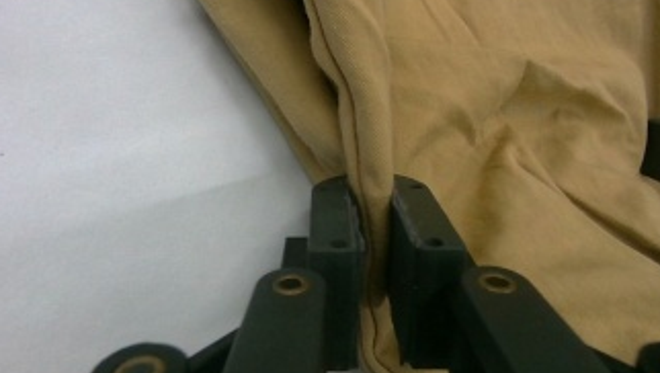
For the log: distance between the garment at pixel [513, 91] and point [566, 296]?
2.6 in

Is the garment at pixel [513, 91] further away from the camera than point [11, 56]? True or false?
True

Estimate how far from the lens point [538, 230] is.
5.0 in

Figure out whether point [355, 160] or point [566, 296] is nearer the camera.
Point [355, 160]

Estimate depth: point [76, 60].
3.9 in

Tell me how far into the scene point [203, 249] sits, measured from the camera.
3.9 in

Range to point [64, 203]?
3.5 in

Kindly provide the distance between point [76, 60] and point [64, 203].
1.3 in

